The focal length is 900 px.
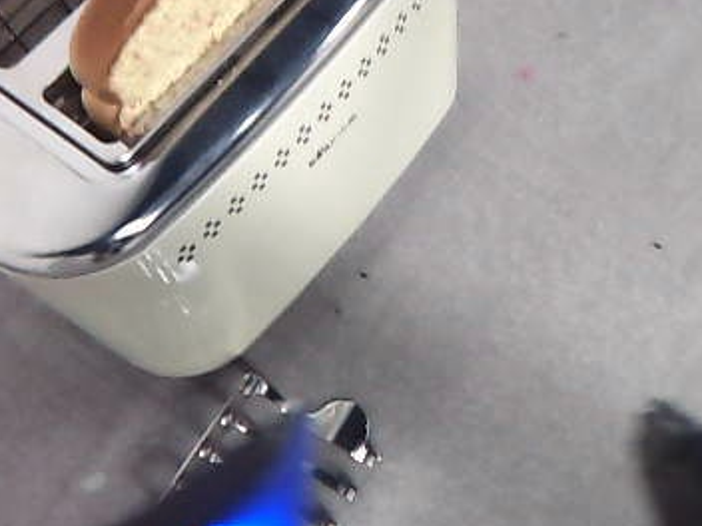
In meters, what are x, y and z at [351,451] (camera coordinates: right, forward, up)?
(0.001, 0.469, -0.097)

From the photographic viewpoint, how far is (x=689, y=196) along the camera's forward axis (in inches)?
19.59

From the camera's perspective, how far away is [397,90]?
42.9 centimetres

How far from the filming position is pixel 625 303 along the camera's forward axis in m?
0.480

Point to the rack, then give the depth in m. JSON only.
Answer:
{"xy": [326, 439], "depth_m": 0.473}

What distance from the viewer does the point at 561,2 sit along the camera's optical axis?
0.553 m

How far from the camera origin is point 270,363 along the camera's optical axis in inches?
19.48

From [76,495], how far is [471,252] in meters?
0.238

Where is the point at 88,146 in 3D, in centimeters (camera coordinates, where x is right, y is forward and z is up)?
(-9.3, 34.4, 4.2)

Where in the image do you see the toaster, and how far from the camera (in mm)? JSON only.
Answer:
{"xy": [246, 220], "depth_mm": 383}

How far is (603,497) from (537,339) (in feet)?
0.289

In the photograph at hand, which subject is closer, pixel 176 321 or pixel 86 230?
pixel 86 230

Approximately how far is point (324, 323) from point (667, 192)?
0.208 meters

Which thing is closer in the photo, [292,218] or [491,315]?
[292,218]

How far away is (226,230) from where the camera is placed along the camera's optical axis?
0.375 meters

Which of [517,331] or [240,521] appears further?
[517,331]

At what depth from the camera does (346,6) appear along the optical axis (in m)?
0.357

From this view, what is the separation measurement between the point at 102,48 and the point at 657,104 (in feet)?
1.067

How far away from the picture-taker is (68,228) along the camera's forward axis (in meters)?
0.336
